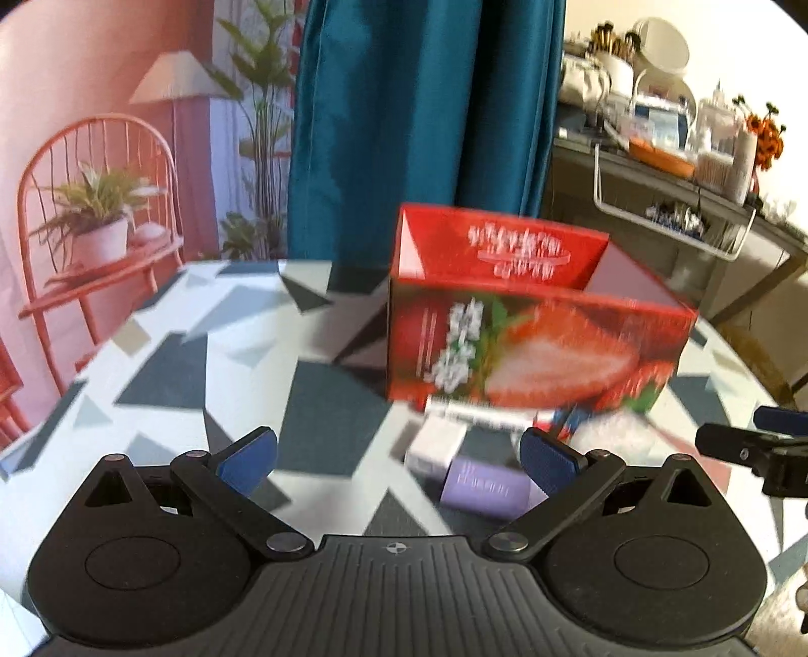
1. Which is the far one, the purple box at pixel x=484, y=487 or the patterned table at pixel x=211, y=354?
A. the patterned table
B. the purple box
A. the patterned table
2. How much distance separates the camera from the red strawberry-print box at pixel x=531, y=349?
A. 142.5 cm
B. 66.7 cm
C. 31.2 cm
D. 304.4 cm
C. 31.2 cm
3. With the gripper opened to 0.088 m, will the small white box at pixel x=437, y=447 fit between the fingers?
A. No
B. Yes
B. Yes
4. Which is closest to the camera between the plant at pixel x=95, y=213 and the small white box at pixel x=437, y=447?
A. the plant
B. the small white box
B. the small white box
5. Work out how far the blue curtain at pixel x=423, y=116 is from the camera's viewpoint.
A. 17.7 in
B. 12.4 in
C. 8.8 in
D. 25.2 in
A. 17.7 in
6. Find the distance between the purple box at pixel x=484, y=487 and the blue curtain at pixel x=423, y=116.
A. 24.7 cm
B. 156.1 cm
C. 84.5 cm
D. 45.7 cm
D. 45.7 cm
